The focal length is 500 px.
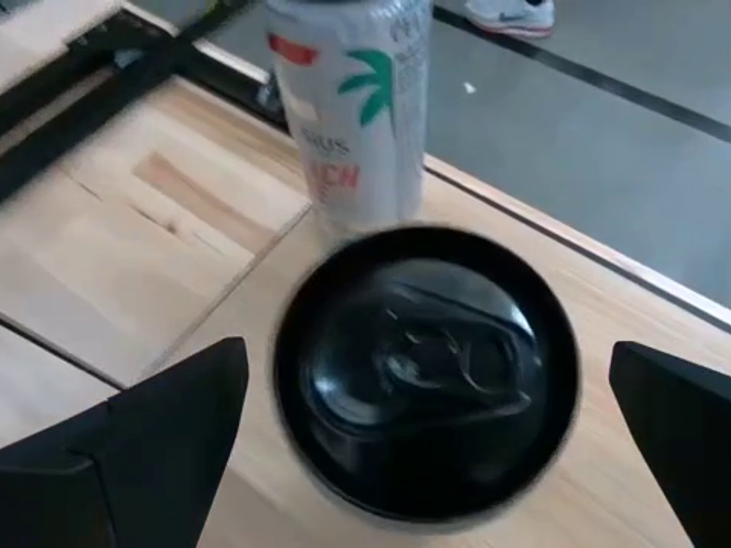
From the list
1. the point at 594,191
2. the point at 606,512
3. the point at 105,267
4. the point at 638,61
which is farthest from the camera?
the point at 638,61

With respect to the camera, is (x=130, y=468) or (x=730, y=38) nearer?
(x=130, y=468)

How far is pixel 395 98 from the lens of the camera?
0.172 meters

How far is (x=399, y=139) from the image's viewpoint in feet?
0.635

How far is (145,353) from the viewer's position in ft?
1.011

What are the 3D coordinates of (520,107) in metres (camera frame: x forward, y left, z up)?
(1.535, -0.490, 0.527)

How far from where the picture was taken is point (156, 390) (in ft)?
0.261

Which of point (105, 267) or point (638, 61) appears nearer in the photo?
point (105, 267)

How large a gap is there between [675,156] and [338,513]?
62.29 inches

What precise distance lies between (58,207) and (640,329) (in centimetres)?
38.9

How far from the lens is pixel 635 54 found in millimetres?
1637

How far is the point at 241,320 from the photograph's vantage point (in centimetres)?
27.0

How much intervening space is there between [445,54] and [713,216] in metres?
0.979

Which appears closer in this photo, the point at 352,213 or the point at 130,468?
the point at 130,468

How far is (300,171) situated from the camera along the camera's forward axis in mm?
370

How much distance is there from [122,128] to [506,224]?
0.310 meters

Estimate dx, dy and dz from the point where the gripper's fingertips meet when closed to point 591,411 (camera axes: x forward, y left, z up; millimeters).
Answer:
(122, -91, -48)

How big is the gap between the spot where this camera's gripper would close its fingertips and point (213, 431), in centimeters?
4.9

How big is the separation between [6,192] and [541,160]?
1337 millimetres

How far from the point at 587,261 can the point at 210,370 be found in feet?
0.765

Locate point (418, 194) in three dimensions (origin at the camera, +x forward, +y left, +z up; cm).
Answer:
(24.2, -2.6, 3.9)

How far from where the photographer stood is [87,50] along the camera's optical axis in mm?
417

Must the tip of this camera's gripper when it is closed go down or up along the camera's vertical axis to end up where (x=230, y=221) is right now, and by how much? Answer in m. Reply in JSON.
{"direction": "up", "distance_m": 0.055}

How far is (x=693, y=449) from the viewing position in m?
0.079

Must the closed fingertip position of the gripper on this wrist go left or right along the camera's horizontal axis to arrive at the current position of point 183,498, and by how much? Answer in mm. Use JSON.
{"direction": "left", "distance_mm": 47}

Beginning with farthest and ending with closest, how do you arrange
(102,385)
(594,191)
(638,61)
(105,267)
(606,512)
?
1. (638,61)
2. (594,191)
3. (105,267)
4. (102,385)
5. (606,512)

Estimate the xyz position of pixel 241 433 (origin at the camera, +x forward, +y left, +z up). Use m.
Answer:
(0.241, 0.059, -0.076)
